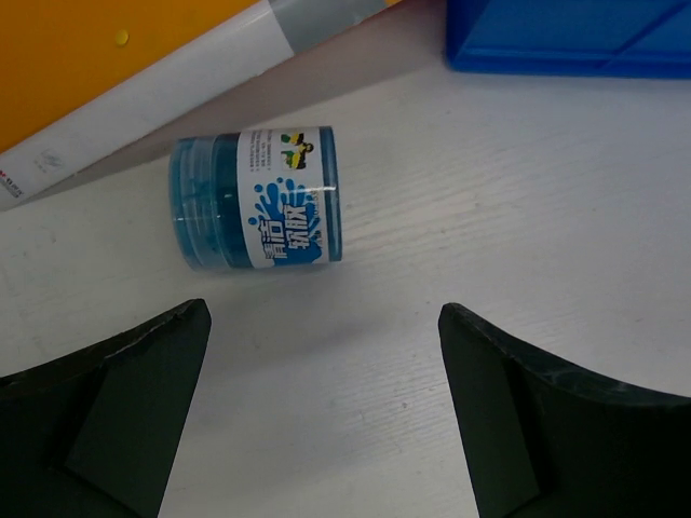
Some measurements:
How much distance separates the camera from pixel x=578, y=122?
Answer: ~24.0 cm
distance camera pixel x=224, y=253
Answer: ~18.5 cm
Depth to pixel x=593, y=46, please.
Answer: ~21.1 cm
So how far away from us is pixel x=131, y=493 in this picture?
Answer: ~9.7 cm
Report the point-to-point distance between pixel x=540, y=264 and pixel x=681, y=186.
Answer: ~9.4 cm
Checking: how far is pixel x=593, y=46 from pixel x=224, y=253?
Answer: ~20.8 cm
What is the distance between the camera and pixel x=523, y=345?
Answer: ~10.0 cm
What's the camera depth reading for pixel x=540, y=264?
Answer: ~23.8 cm
